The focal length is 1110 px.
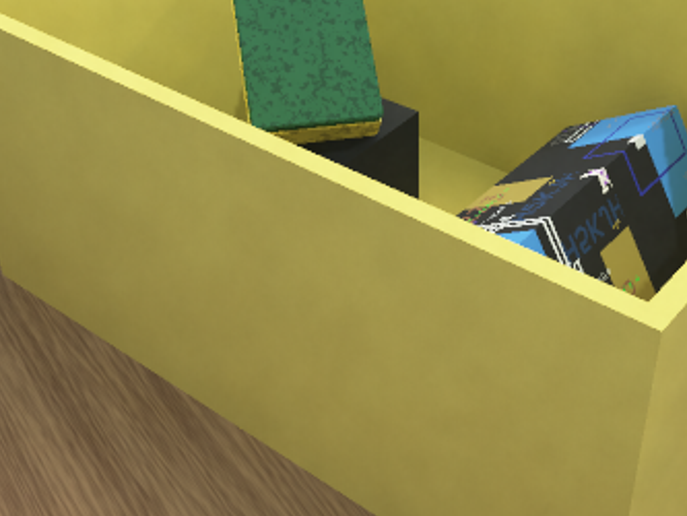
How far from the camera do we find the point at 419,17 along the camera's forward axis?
66.4 centimetres

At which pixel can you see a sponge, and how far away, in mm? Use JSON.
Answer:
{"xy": [304, 44], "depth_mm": 555}

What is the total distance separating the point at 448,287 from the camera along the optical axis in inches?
14.78

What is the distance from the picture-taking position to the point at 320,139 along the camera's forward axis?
56.2cm

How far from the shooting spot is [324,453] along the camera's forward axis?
488 mm

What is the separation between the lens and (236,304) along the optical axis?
0.474 metres

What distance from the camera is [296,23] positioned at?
55.9cm

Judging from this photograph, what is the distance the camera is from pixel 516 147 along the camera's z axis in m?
0.665

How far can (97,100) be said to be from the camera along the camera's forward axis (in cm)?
46.5
